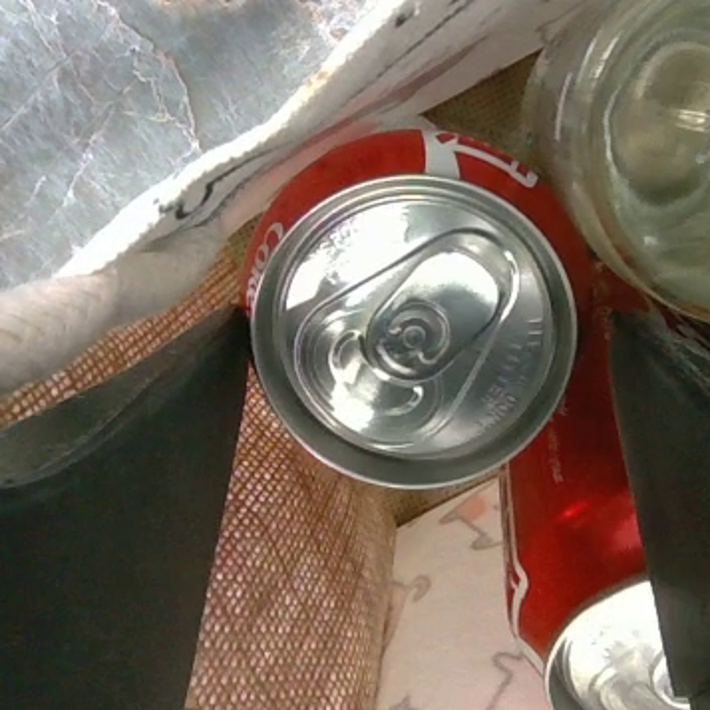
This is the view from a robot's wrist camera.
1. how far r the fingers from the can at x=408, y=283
2.2 cm
